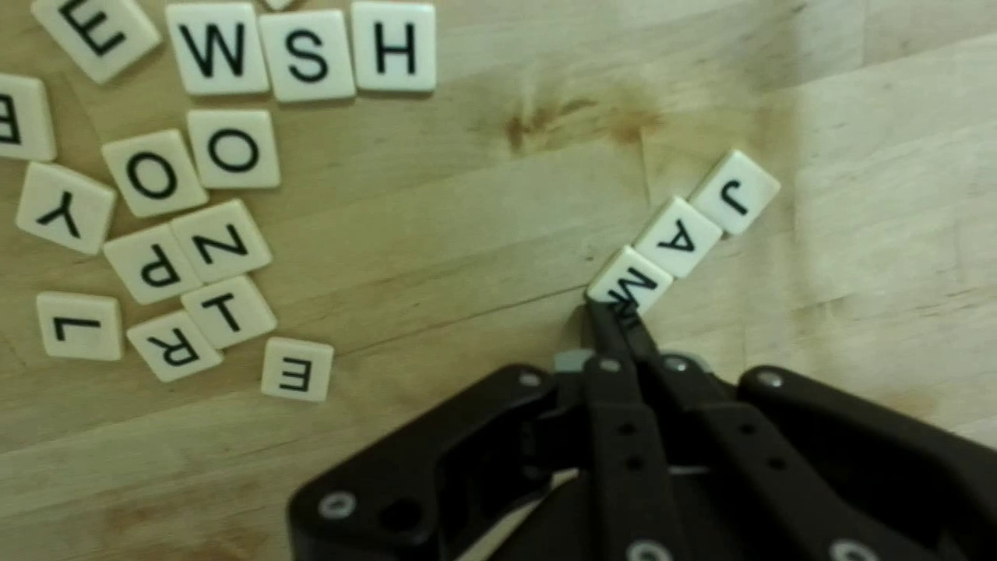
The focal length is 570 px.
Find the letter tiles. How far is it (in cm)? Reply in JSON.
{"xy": [233, 172], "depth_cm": 14.0}
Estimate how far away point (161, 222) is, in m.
0.15
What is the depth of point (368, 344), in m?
0.17
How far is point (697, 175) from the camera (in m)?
0.16
